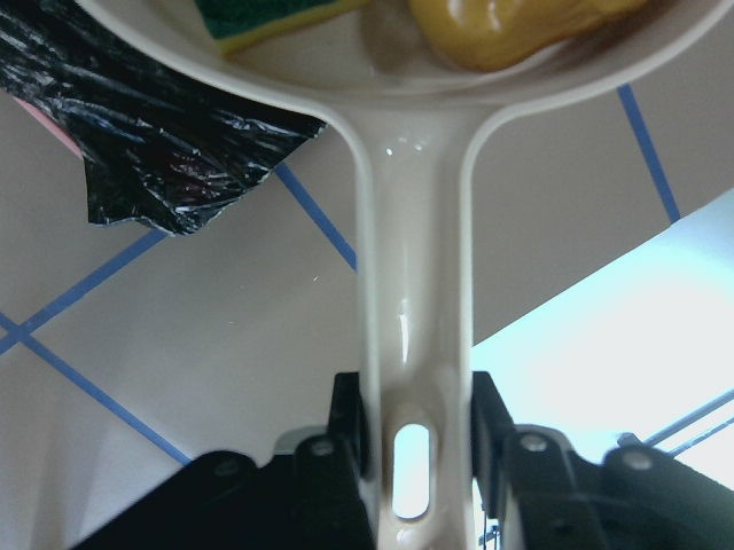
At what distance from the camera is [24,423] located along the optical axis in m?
0.437

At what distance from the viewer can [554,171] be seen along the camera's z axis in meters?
0.414

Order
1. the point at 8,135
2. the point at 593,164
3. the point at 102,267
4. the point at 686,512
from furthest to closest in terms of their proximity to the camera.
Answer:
the point at 593,164 > the point at 102,267 > the point at 8,135 > the point at 686,512

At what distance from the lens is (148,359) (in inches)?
16.89

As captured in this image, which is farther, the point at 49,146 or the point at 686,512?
the point at 49,146

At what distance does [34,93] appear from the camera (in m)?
0.242

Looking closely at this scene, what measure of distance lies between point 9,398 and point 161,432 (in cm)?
11.9

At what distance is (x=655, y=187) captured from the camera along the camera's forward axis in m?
0.435

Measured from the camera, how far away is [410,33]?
0.184 metres

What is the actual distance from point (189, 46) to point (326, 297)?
0.920 ft

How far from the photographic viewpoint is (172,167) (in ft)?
0.881

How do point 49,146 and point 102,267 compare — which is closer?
point 49,146

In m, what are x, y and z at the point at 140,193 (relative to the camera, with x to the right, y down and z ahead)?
(-0.118, -0.040, 0.268)

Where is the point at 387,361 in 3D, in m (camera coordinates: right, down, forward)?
(0.003, 0.024, 0.145)

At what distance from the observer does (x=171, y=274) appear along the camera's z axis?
0.400 metres

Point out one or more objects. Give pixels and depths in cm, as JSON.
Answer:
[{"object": "dustpan", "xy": [413, 287], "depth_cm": 14.4}]

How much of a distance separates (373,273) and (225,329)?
31.2 centimetres

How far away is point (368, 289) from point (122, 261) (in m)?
0.308
